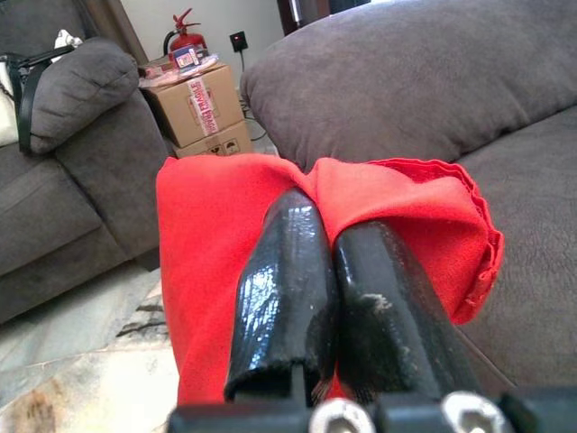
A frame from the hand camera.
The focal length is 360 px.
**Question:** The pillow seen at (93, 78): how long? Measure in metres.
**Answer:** About 0.234 metres, I think.

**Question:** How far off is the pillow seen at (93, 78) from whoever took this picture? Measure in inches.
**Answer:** It's roughly 28.3 inches from the lens.

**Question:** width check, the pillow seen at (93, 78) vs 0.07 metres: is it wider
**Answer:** Yes

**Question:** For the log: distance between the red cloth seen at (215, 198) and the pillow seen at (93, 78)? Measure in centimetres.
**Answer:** ~74.6 centimetres

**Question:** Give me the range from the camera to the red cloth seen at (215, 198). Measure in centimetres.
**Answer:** I'd estimate 12.4 centimetres.

